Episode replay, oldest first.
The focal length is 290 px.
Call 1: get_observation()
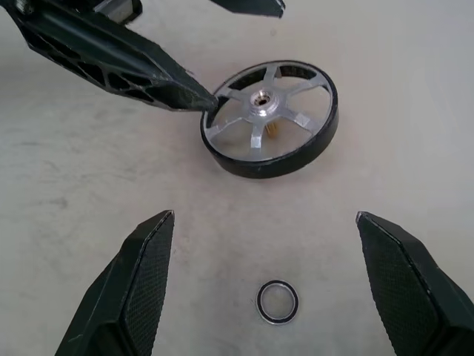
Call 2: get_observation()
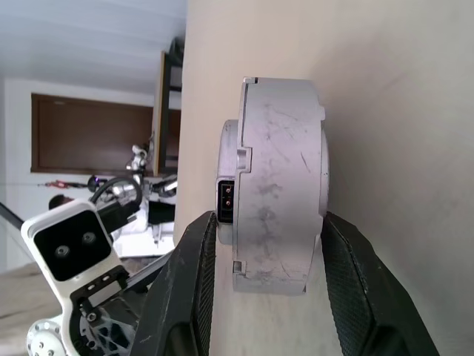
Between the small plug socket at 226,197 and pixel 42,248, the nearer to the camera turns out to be the small plug socket at 226,197.
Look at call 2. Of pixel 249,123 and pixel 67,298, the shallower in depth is pixel 249,123.
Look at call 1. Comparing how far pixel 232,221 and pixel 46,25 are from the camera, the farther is pixel 232,221.
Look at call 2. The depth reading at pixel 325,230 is 92 mm.
